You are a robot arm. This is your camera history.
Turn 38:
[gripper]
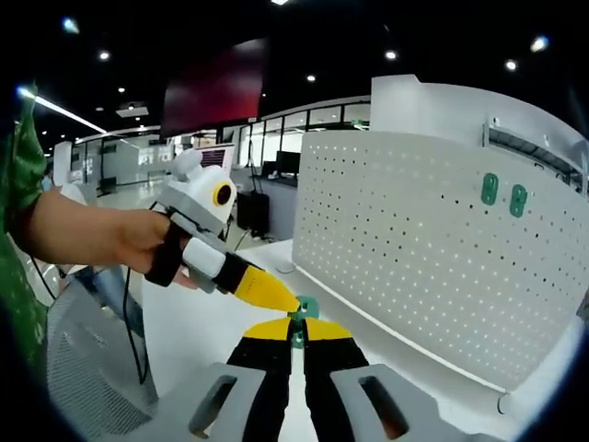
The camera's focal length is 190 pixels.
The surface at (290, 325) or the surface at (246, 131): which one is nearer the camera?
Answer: the surface at (290, 325)
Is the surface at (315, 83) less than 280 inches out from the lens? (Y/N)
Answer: Y
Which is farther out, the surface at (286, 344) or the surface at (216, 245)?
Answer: the surface at (216, 245)
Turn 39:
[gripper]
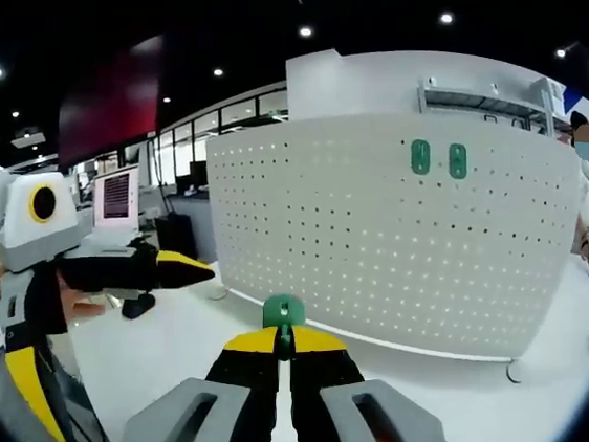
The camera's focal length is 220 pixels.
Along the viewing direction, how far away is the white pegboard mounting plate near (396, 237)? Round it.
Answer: 11 inches
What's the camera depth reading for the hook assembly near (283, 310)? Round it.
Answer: 5 inches
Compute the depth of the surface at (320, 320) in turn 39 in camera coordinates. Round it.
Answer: 16 inches
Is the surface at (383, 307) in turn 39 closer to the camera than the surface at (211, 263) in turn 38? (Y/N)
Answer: N
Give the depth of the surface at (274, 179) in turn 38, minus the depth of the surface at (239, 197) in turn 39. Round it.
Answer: 88 inches
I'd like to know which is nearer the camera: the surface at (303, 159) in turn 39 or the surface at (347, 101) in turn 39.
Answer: the surface at (303, 159) in turn 39
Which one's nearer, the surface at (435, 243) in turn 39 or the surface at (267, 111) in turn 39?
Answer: the surface at (435, 243) in turn 39
